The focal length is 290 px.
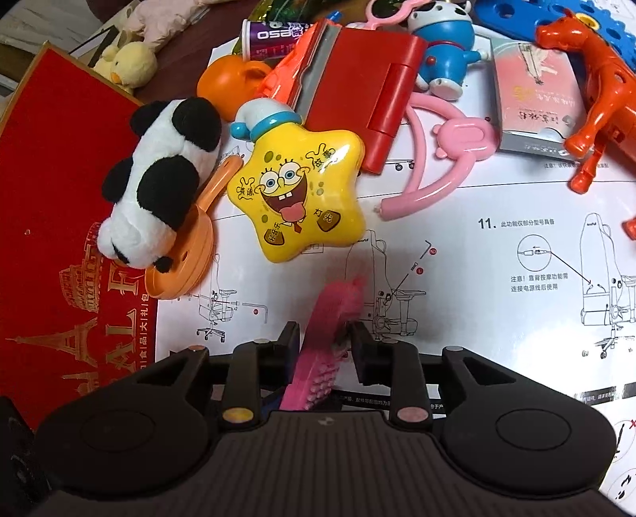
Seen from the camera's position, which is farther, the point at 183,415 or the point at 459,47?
the point at 459,47

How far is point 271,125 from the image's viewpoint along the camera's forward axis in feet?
0.554

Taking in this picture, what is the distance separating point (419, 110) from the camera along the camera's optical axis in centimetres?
18.5

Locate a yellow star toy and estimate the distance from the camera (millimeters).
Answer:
(296, 195), 169 millimeters

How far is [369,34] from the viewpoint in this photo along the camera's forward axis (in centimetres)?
16.1

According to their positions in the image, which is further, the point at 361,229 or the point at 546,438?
the point at 361,229

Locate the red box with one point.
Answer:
[60, 191]

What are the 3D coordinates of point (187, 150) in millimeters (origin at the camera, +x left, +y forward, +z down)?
(115, 219, -89)

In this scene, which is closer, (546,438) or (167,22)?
(546,438)

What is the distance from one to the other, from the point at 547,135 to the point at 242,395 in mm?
181

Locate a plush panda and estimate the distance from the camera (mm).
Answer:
[159, 179], 200 mm

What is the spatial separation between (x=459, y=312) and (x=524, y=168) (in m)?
0.097

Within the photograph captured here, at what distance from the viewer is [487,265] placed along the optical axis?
0.492 ft

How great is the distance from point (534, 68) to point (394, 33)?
0.313 ft

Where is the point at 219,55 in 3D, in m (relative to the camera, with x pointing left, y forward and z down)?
(0.148, 0.328, -0.280)

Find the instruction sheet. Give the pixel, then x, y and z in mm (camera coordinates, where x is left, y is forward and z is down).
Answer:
[477, 255], at (-86, 154, -1)

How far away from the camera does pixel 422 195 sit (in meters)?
0.164

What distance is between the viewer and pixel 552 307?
0.128 meters

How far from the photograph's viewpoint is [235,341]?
216 millimetres

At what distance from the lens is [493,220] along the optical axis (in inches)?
6.02

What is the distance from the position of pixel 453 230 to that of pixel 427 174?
0.128ft
